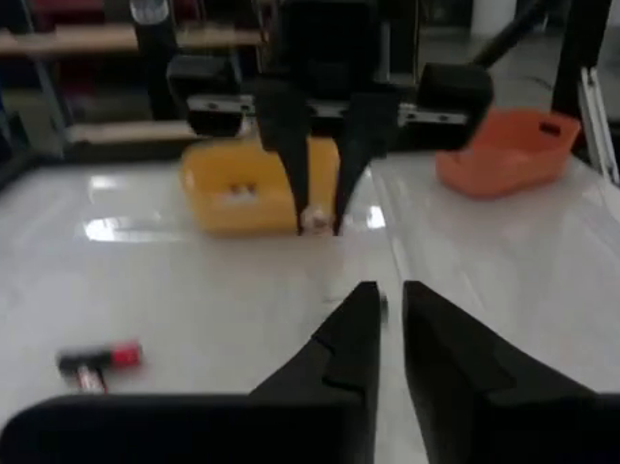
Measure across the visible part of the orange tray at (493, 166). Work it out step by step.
Real size ~ 15.1 cm
Edge pixels: (435, 159), (572, 147)
Size in the image = sqrt((572 - 435)**2 + (159 - 147)**2) = 138 px
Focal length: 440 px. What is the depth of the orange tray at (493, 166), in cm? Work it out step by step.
Depth = focal length * real size / size in the image = 440 * 15.1 / 138 = 48.1 cm
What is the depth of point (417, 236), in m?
0.416
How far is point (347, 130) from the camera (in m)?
0.254
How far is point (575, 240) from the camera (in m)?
0.403
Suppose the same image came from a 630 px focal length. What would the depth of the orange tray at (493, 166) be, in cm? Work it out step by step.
Depth = focal length * real size / size in the image = 630 * 15.1 / 138 = 68.9 cm
